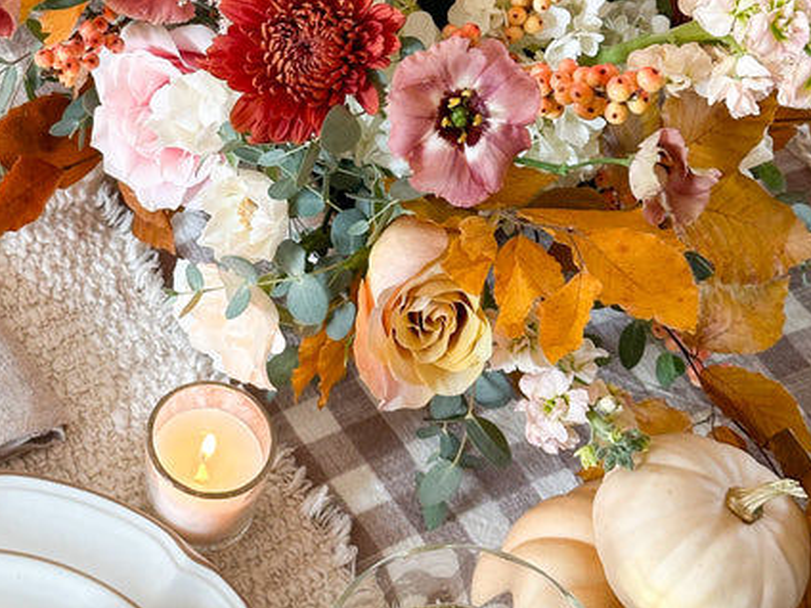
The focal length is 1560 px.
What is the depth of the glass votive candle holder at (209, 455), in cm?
78.6
